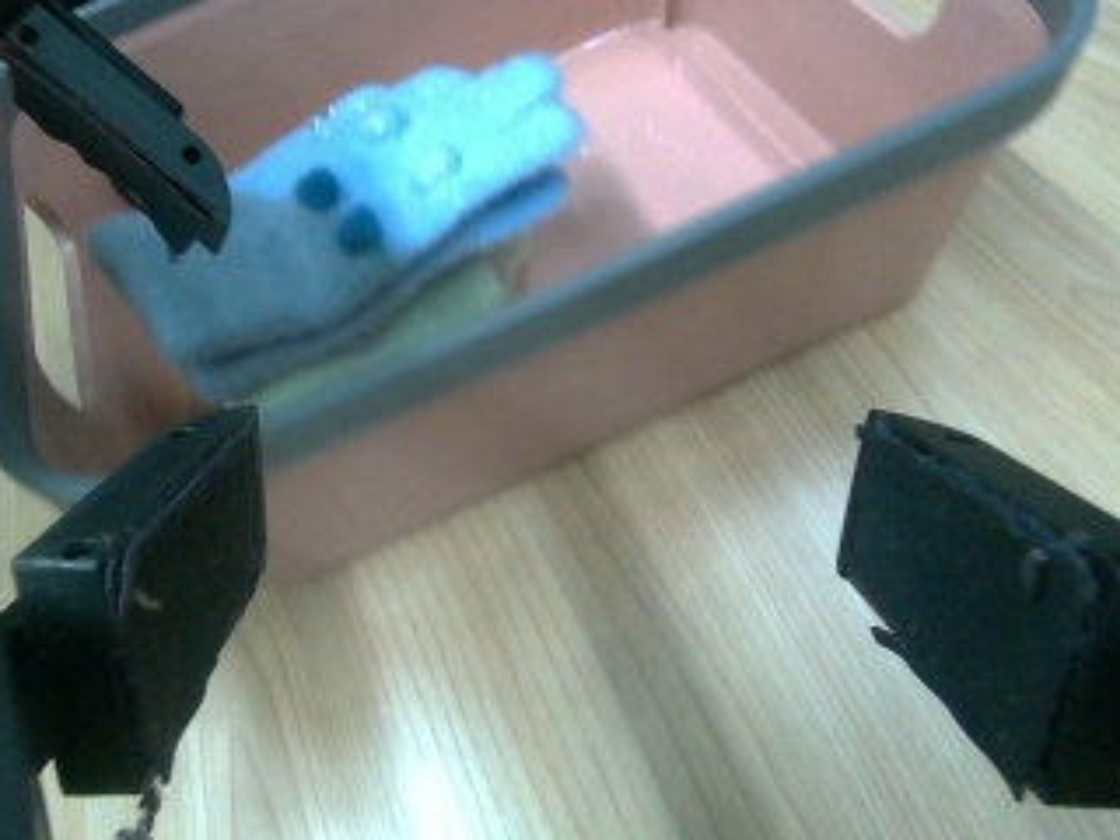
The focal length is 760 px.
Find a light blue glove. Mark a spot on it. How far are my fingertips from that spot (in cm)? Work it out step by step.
Where the fingertips would meet: at (538, 463), depth: about 11.2 cm
Light blue glove: at (414, 176), depth: about 20.1 cm
Forward = object depth - fingertip depth = 20.1 - 11.2 = 8.9 cm
Right of the fingertips: about -2.6 cm
Down from the fingertips: about -7.1 cm
Distance = sqrt(forward^2 + right^2 + down^2) = sqrt(8.9^2 + (-2.6)^2 + (-7.1)^2) = 11.7 cm
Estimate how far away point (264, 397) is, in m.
0.204
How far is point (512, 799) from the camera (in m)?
0.189
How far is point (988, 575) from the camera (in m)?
0.071
